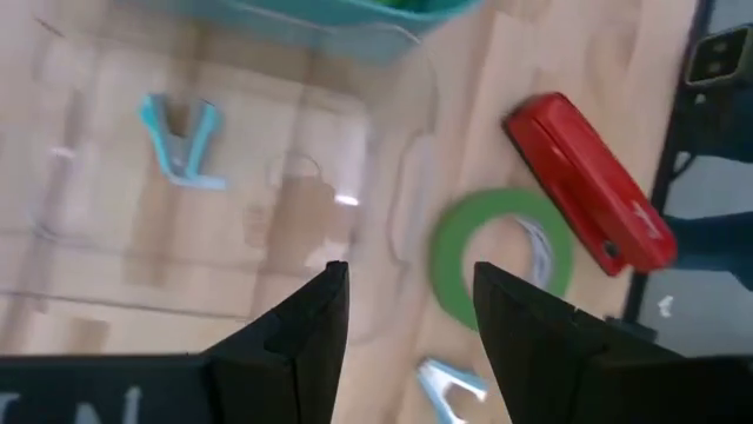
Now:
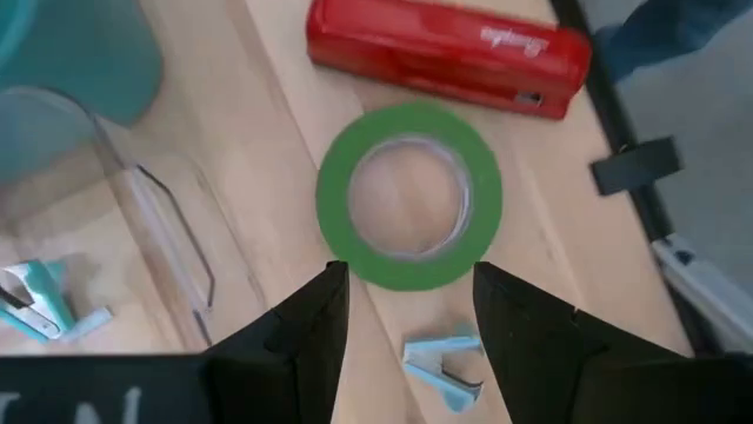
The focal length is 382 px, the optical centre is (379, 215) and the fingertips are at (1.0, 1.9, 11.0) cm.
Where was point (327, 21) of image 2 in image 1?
[548, 117]
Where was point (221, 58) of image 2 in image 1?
[448, 70]
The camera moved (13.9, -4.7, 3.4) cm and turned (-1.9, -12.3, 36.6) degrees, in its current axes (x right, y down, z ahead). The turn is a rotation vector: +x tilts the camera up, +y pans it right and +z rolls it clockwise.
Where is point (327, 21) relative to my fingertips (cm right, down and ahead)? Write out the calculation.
Match in image 1: (548, 117)
Lens distortion: small
With the camera's turn undone = (548, 117) rotated by (1.9, 12.3, -36.6) degrees = (542, -26)
Shift in x = 542 − 327 = 215 px
Pixels from centre = 542 − 379 = 163 px
Depth = (focal length × move right − pixels from centre × move ahead) / shift = (382 × 13.9 − 163 × 3.4) / 215 = (5309.8 − 554.2) / 215 = 4755.6 / 215 = 22.1 cm
Right of the camera = (x − centre x) × depth / focal length = (327 − 379) × 22.1 / 382 = -3.0 cm
Down from the camera = (y − centre y) × depth / focal length = (21 − 215) × 22.1 / 382 = -11.2 cm
From the fingertips = (right, down, depth) − fingertips = (-3.0, -11.2, 22.1) − (1.0, 1.9, 11.0) = (-4.0, -13.1, 11.1) cm
Between the fingers? no
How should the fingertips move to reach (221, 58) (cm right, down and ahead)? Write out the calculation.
Match in image 1: (448, 70)
Lens distortion: small
With the camera's turn undone = (448, 70) rotated by (1.9, 12.3, -36.6) degrees = (421, 11)
Shift in x = 421 − 221 = 200 px
Pixels from centre = 421 − 379 = 42 px
Depth = (focal length × move right − pixels from centre × move ahead) / shift = (382 × 13.9 − 42 × 3.4) / 200 = (5309.8 − 142.8) / 200 = 5167 / 200 = 25.8 cm
Right of the camera ≈ -10.8 cm
Down from the camera ≈ -10.8 cm
From the fingertips = (right, down, depth) − fingertips = (-10.8, -10.8, 25.8) − (1.0, 1.9, 11.0) = (-11.8, -12.7, 14.8) cm
Between the fingers? no
